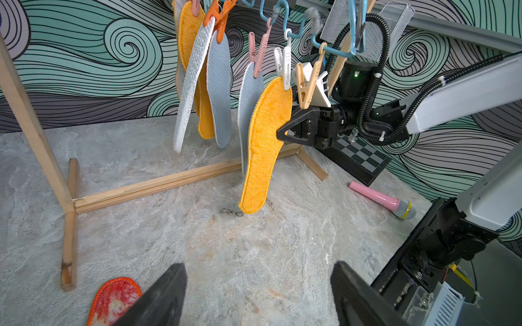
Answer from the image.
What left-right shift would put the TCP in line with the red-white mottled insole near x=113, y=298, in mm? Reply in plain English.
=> About 216 millimeters to the left.
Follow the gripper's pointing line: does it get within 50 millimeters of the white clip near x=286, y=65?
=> No.
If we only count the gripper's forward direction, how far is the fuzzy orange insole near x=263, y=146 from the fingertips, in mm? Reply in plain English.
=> About 237 millimeters, forward only.
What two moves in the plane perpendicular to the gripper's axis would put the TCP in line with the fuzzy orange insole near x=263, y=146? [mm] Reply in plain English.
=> To center the fuzzy orange insole near x=263, y=146 on the tool axis, the gripper moves 10 millimeters to the right and 28 millimeters down.
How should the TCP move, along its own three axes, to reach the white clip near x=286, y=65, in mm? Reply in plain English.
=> Using the gripper's own axes, the move from the fingertips to the white clip near x=286, y=65 is 44 millimeters to the right, 90 millimeters up and 253 millimeters forward.
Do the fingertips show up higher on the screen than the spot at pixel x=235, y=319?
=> Yes.
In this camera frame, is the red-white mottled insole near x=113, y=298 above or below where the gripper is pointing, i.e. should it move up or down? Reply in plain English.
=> Go down to aim at the red-white mottled insole near x=113, y=298.
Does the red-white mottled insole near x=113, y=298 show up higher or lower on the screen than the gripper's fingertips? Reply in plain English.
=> In the picture, the red-white mottled insole near x=113, y=298 appears lower than the gripper's fingertips.
